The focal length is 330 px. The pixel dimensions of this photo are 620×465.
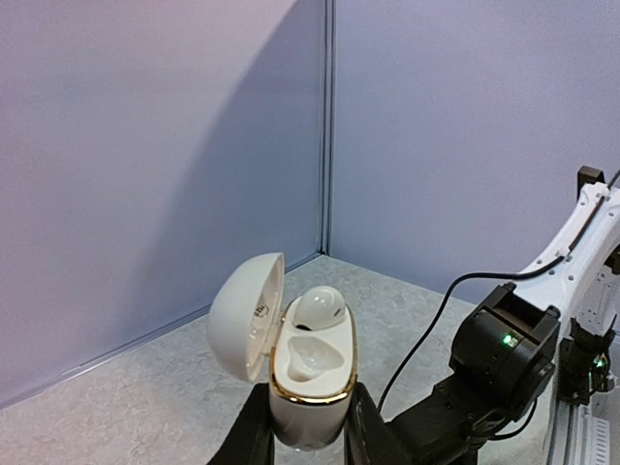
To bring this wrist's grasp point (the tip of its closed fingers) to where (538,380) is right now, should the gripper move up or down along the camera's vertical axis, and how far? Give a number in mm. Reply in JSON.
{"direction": "down", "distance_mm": 56}

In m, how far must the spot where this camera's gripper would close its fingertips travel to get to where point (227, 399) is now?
0.46

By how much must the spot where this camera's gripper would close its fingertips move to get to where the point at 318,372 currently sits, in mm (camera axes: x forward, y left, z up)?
(-16, -2, 17)

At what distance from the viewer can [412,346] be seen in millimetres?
601

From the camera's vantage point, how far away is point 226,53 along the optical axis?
62.6cm

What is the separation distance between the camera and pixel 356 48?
82.4cm

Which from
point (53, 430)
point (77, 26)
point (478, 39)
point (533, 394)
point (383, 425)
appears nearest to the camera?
point (383, 425)

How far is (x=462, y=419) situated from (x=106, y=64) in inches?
26.38

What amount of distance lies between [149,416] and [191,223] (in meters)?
0.39

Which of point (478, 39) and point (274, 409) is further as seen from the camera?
point (478, 39)

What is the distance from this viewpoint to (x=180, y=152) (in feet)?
2.00

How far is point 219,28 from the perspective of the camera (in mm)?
592

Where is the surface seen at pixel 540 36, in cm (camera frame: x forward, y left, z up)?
(51.8, -51.7, 42.4)

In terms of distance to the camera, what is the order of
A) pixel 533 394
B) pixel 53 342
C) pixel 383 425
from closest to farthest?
pixel 383 425 → pixel 533 394 → pixel 53 342

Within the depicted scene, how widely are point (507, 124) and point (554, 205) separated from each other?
0.22 meters

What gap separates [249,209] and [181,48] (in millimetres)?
405

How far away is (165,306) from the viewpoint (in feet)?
2.14

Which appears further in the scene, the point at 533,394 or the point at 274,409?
the point at 533,394

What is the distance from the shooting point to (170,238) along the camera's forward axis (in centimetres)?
63.6

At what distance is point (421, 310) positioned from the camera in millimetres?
721

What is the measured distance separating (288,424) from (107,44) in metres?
0.61

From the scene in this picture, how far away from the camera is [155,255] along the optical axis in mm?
613

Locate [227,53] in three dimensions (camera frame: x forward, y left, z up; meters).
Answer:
(0.628, 0.172, 0.374)

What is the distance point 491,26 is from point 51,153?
0.92 metres

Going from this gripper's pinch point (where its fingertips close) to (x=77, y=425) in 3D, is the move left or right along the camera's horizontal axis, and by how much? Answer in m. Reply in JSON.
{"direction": "left", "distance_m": 0.364}

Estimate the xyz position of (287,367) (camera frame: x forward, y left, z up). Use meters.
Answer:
(0.077, 0.005, -0.035)

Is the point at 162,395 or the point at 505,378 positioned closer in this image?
the point at 505,378
